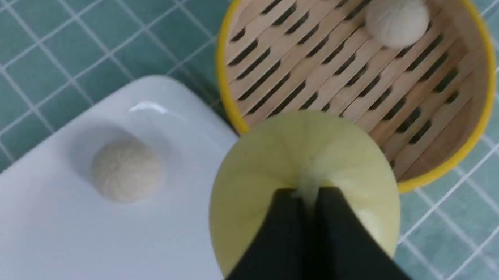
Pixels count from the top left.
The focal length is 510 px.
To fit around the off-white bun @ (125, 165), the fingers should spread 1.9 inches.
